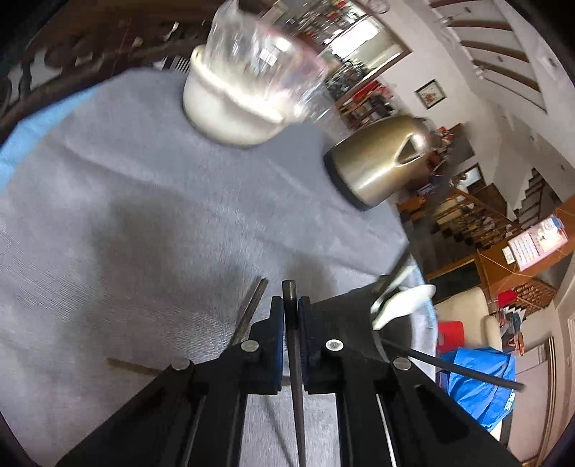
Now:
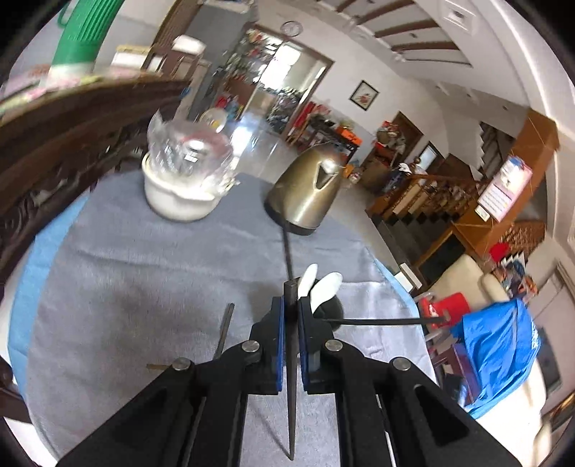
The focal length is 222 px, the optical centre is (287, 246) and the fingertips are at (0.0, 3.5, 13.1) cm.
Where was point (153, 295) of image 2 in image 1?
[154, 232]
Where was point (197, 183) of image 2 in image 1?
[263, 94]
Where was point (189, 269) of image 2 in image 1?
[215, 209]
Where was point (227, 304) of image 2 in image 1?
[256, 277]
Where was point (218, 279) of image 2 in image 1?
[252, 235]
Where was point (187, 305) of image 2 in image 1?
[202, 261]
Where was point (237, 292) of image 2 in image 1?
[274, 261]
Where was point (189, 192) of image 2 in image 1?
[248, 101]
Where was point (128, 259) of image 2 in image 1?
[127, 171]
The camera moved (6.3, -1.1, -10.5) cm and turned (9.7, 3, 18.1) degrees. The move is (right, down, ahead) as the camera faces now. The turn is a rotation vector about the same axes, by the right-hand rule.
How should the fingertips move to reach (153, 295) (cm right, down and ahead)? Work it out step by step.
Match in image 1: (154, 232)
Lens distortion: too large to triangulate
Depth ≈ 25.2 cm
Right of the camera ≈ -18.0 cm
Down from the camera ≈ 6.5 cm
Offset = (right, down, depth) - fingertips = (-18.0, 6.5, 25.2) - (0.0, 3.5, 13.1) = (-18.0, 3.0, 12.1) cm
Between the fingers? no
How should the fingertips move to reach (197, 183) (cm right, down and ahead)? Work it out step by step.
Match in image 1: (263, 94)
Lens distortion: too large to triangulate
Depth ≈ 31.6 cm
Right of the camera ≈ -14.2 cm
Down from the camera ≈ -9.8 cm
Offset = (right, down, depth) - fingertips = (-14.2, -9.8, 31.6) - (0.0, 3.5, 13.1) = (-14.2, -13.3, 18.5) cm
Between the fingers? no
